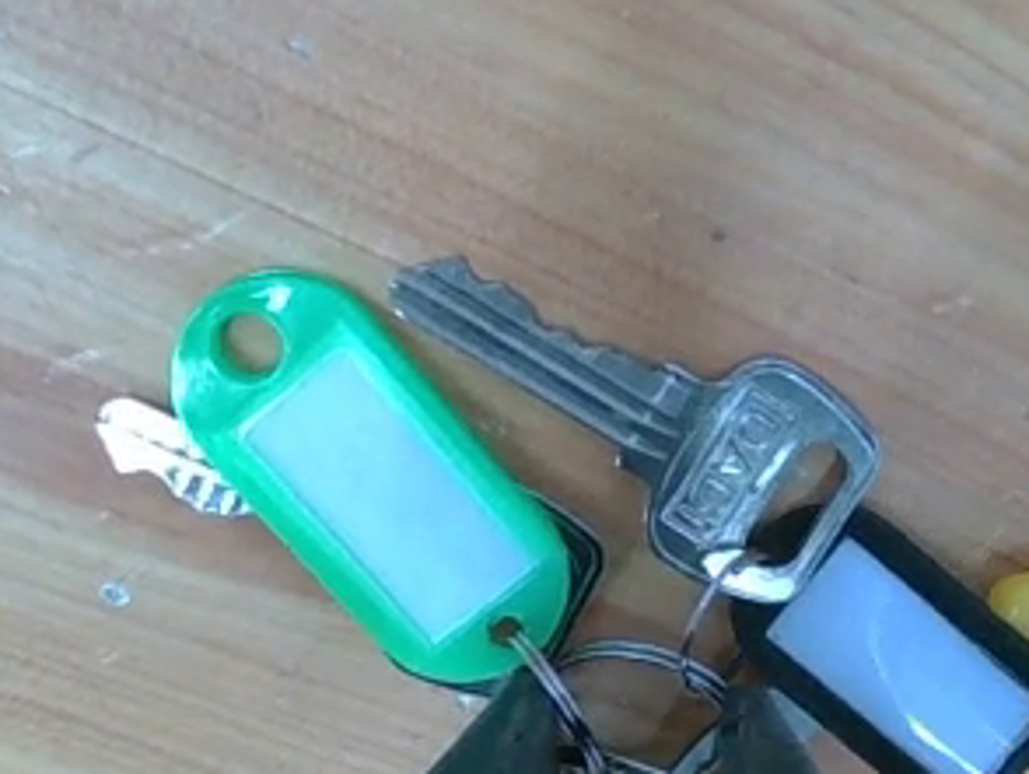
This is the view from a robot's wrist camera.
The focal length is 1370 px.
Looking at this photo, what's the depth of the green tag at 309,408?
1) 5.3 in 2) 1.5 in 3) 2.9 in 4) 0.8 in
1
Looking at this photo, what's the depth of the silver key at 715,450?
1) 2.6 in 2) 5.7 in
2
What's the spatial distance between the silver key at 715,450 and the green tag at 309,408?
1) 0.8 in 2) 1.6 in
2
What would you say the width of the green tag at 309,408 is?
0.9 in
